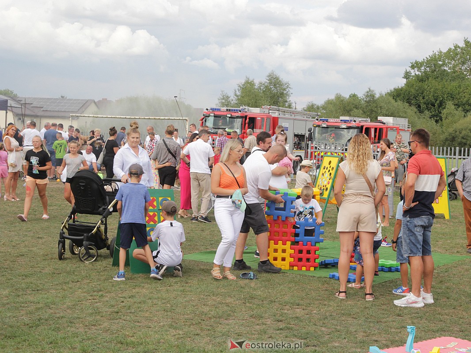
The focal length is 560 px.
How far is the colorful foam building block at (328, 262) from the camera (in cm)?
844.5
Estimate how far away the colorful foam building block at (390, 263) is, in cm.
835.2
